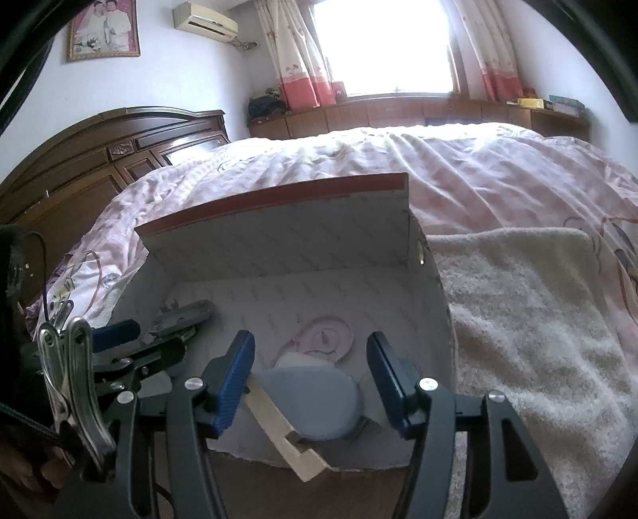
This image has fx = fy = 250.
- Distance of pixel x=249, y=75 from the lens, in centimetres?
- It's roughly 202.6 cm from the lens.
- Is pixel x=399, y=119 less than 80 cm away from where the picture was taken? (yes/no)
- No
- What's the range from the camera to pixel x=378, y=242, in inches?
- I'd estimate 7.6 in.
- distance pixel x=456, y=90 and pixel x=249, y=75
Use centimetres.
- Somewhere around 228.3 cm.
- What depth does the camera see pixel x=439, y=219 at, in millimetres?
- Around 248 mm.
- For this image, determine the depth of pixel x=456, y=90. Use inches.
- 66.6 in or so.
